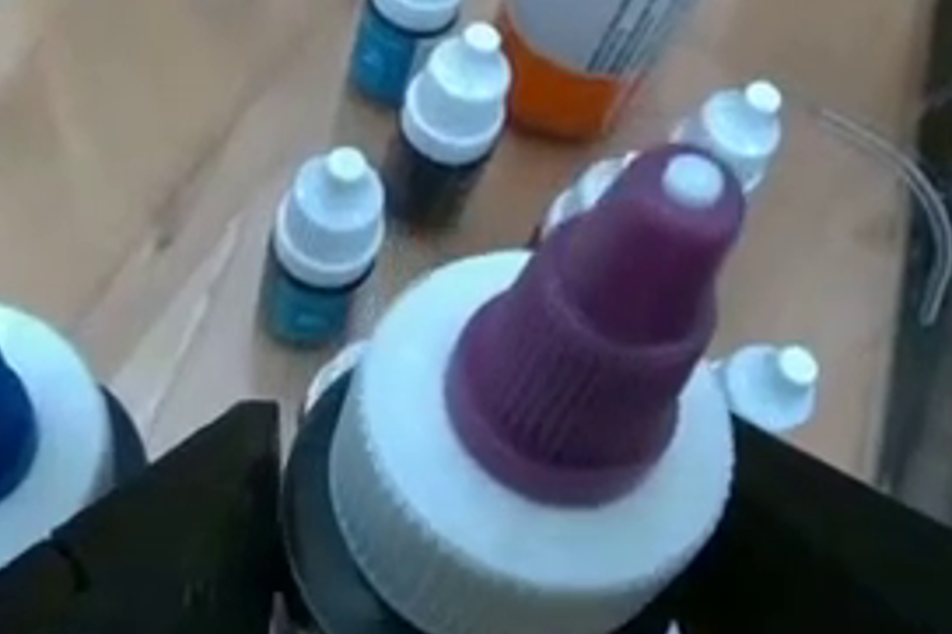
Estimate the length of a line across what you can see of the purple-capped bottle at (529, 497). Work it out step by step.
Actual size ≈ 3.2 cm
Opposite edges: (290, 463), (717, 524)
Size in pixels = √((717 − 290)² + (524 − 463)²) = 431 px
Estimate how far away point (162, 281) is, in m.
0.210
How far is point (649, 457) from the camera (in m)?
0.073
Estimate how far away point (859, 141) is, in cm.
25.5
